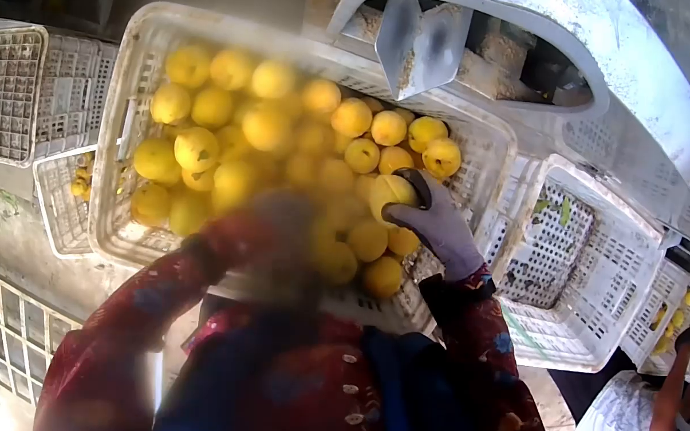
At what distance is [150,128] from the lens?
19.21 inches

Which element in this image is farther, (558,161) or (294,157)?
(294,157)

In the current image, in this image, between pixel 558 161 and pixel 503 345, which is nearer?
pixel 503 345

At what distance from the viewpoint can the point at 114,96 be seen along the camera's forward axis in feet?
1.131

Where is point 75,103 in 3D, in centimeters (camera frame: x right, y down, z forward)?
(-72.6, -32.9, 72.4)

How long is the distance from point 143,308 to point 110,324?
0.127 ft

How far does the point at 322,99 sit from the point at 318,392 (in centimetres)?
44.7

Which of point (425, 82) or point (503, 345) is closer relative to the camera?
point (425, 82)

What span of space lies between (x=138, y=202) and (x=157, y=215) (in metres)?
0.043

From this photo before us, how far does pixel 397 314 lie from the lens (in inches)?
22.33

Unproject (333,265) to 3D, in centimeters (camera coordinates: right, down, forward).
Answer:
(-1.8, 8.0, 56.2)

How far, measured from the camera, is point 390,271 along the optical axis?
2.009 feet

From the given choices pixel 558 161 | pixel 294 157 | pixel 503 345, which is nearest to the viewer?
pixel 503 345

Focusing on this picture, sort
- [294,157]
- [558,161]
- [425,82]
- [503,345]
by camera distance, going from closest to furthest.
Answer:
1. [425,82]
2. [503,345]
3. [558,161]
4. [294,157]

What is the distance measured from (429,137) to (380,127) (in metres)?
0.085

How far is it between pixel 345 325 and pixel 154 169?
1.162 feet

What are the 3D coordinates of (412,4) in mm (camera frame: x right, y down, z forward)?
(73, -202, 291)

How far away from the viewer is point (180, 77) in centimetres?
45.3

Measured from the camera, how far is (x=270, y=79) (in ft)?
1.564

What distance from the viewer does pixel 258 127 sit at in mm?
516

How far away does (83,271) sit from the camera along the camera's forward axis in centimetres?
146.7

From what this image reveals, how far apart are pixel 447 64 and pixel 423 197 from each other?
0.614ft

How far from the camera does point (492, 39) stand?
0.322 meters
